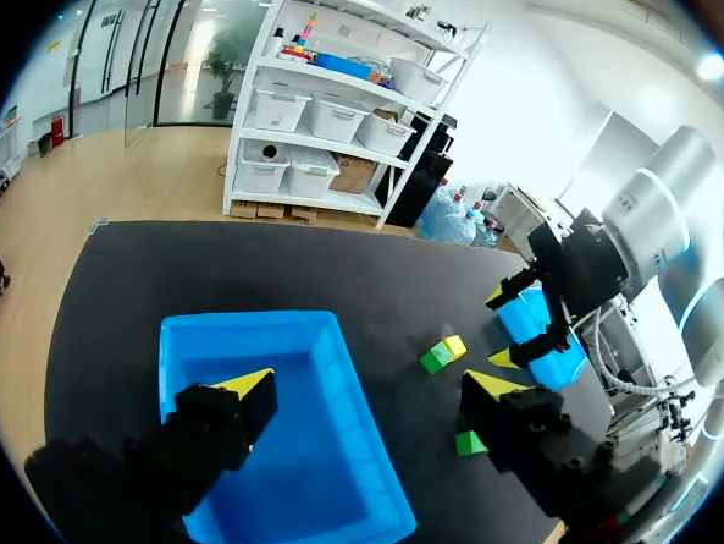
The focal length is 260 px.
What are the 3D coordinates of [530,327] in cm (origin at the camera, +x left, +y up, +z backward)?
(-33.0, -10.6, -41.8)

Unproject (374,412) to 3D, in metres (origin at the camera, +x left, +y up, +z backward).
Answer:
(-0.013, -0.161, -0.265)

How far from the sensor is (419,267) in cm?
49.6

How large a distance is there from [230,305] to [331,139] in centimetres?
130.0

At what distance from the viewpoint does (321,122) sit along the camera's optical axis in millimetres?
1225

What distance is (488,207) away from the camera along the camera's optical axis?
254.3cm

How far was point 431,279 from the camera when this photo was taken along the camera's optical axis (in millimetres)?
486

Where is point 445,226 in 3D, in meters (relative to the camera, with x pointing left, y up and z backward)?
(-0.601, 0.331, -1.784)

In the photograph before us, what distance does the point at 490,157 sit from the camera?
2241mm

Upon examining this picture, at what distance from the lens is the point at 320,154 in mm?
1532

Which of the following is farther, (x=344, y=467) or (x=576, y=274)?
(x=344, y=467)

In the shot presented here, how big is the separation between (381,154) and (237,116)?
0.872 m

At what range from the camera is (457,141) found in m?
2.051

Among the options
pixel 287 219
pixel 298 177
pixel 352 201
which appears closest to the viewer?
pixel 298 177

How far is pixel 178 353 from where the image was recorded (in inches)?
8.04

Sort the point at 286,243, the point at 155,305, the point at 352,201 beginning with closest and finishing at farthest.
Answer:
the point at 155,305 < the point at 286,243 < the point at 352,201

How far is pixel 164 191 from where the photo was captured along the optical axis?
4.164 feet

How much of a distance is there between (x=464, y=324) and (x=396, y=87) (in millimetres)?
1431

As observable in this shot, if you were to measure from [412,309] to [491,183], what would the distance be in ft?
8.957

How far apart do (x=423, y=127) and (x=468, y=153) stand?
3.153 ft

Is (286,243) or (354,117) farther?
(354,117)

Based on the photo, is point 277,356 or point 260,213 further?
point 260,213

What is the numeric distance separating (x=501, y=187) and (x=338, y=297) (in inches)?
115.66
